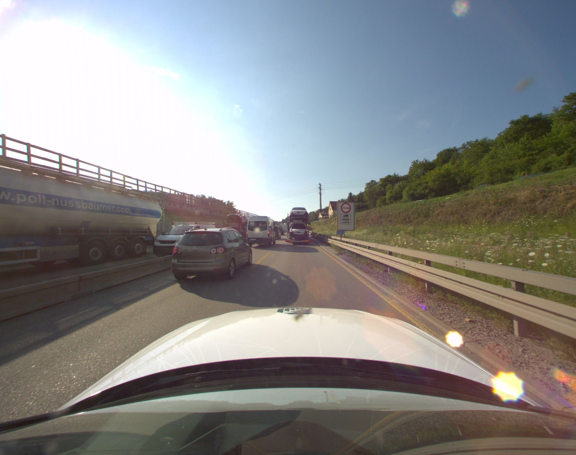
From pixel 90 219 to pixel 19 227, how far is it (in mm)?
2286

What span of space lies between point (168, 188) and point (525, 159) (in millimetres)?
60007

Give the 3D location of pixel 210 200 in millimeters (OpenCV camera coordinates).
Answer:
(-14714, -4495, 38796)

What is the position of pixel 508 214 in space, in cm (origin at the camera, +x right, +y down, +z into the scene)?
(1992, -110, 1982)

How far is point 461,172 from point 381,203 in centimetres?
2260

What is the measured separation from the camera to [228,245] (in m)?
6.49

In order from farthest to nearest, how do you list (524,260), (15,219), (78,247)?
(78,247)
(15,219)
(524,260)

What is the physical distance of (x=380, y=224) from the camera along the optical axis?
123 feet

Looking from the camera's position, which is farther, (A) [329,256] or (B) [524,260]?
(A) [329,256]

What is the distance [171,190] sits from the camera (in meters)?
26.9

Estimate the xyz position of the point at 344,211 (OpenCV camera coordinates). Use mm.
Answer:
(3680, -1021, 15137)

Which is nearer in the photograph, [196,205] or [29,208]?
[29,208]

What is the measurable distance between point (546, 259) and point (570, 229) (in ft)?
45.4

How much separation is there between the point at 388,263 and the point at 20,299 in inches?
321

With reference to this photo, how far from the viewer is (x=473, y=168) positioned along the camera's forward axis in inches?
2002

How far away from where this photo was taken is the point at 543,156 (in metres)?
39.5

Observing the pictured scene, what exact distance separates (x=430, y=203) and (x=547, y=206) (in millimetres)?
14773

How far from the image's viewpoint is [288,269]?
319 inches

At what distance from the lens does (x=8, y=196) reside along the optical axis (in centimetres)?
655

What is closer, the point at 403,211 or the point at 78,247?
the point at 78,247

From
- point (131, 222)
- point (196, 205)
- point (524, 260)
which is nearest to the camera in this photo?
point (524, 260)

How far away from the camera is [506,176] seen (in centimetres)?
4196

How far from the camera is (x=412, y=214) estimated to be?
107 ft
